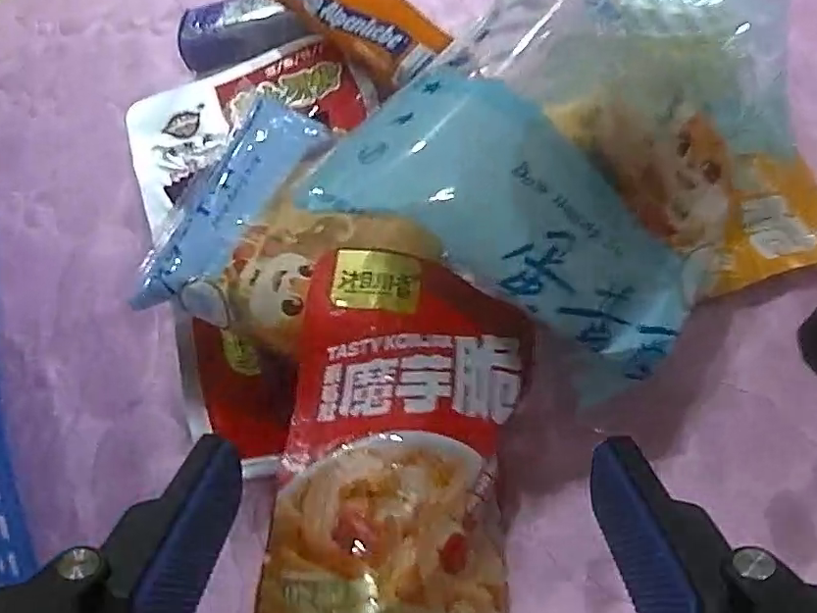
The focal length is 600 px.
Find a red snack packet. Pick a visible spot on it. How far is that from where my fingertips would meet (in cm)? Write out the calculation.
Where the fingertips would meet: at (410, 437), depth ≈ 13.1 cm
Red snack packet: at (383, 569), depth ≈ 10.8 cm
Forward = object depth - fingertip depth = 10.8 - 13.1 = -2.3 cm
Right of the fingertips ≈ -0.5 cm
Down from the fingertips ≈ 2.2 cm
Straight-line distance = √(forward² + right² + down²) = √((-2.3)² + (-0.5)² + 2.2²) = 3.2 cm
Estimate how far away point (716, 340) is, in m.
0.146
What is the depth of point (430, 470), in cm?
11.8
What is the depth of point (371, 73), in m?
0.189
